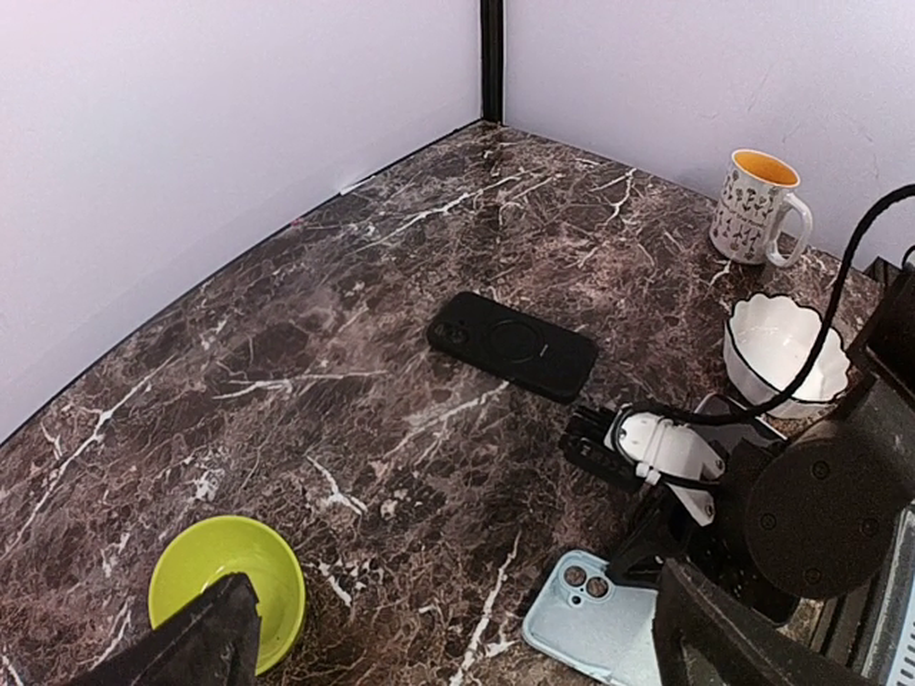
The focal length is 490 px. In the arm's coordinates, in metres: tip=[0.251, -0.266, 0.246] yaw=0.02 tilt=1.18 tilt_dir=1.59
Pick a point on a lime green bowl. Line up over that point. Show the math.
Lime green bowl: pixel (220, 546)
Spot straight below the gripper: (464, 682)
Error right in the image ≈ -0.168 m
Error up in the image ≈ 0.081 m
Image right, in the arm's axes = (cos(yaw), sin(yaw)) = (cos(0.02), sin(0.02)) = (1.000, 0.020)
Image up, in the arm's axes = (-sin(yaw), cos(yaw)) = (-0.020, 1.000)
Move = error right × image right + error up × image up = -0.168 × (1.000, 0.020) + 0.081 × (-0.020, 1.000) = (-0.170, 0.078) m
Target = tip + move = (0.251, -0.266) + (-0.170, 0.078) = (0.081, -0.188) m
Distance to move = √((-0.170)² + 0.078²) = 0.187 m
Already lined up (within 0.02 m)? 0.187 ≥ 0.02, so no
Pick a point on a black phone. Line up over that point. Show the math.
Black phone: pixel (509, 343)
Spot straight below the gripper: (464, 682)
Error right in the image ≈ 0.048 m
Error up in the image ≈ 0.280 m
Image right, in the arm's axes = (cos(yaw), sin(yaw)) = (cos(0.02), sin(0.02)) = (1.000, 0.020)
Image up, in the arm's axes = (-sin(yaw), cos(yaw)) = (-0.020, 1.000)
Move = error right × image right + error up × image up = 0.048 × (1.000, 0.020) + 0.280 × (-0.020, 1.000) = (0.042, 0.281) m
Target = tip + move = (0.251, -0.266) + (0.042, 0.281) = (0.293, 0.015) m
Distance to move = √(0.042² + 0.281²) = 0.284 m
Already lined up (within 0.02 m)? 0.284 ≥ 0.02, so no
